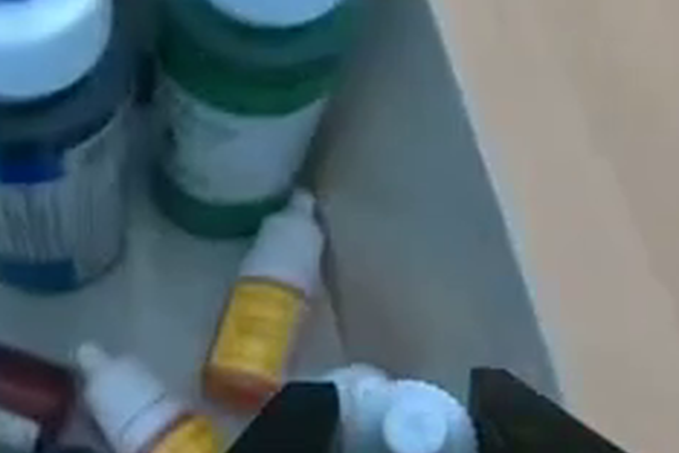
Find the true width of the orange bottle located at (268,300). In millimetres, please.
16 millimetres
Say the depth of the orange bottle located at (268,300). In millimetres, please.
201 millimetres
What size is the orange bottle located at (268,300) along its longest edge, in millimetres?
52 millimetres
